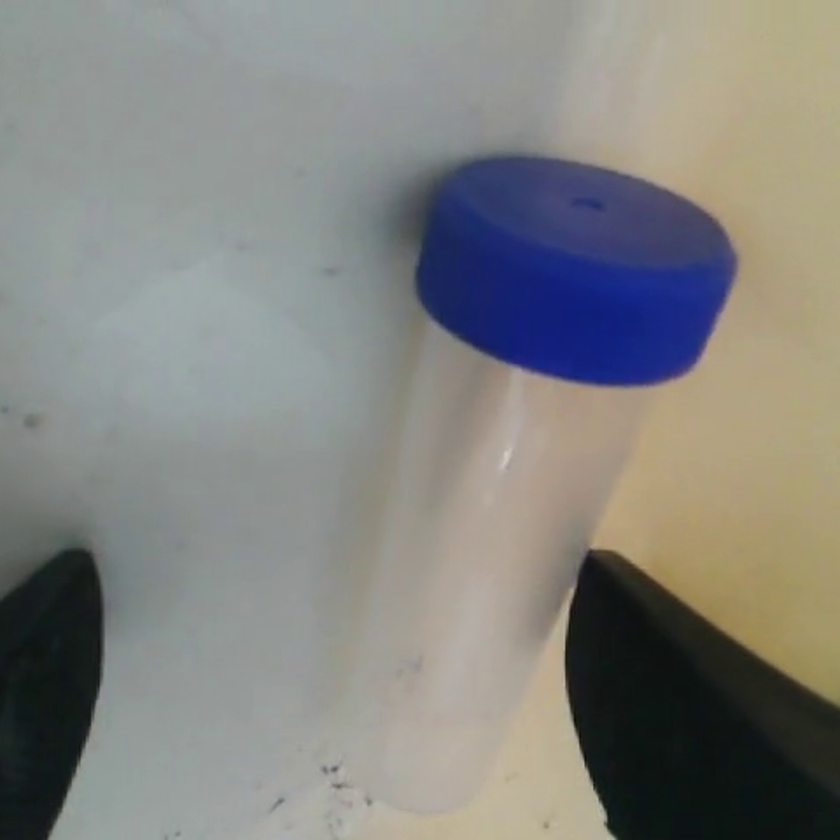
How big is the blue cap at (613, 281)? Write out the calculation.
Physical span ≈ 3.2 cm
Edge pixels: (424, 234), (721, 308)
Apparent span = √((721 − 424)² + (308 − 234)²) = 306 px
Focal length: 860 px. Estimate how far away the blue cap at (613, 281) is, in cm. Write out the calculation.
Distance = focal length × physical span / apparent span = 860 × 3.2 / 306 = 9.0 cm
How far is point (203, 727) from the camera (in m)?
0.133
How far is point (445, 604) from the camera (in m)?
0.119
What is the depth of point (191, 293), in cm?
9.2
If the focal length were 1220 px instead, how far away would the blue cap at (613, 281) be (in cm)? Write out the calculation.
Distance = focal length × physical span / apparent span = 1220 × 3.2 / 306 = 12.8 cm
